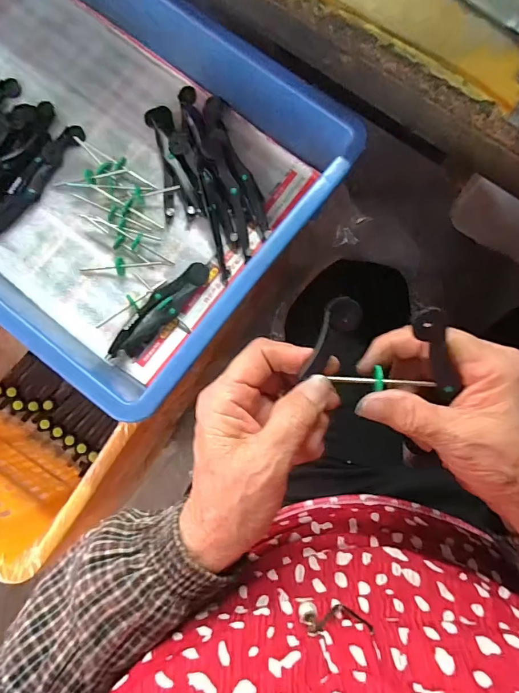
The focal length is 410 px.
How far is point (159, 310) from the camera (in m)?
0.351
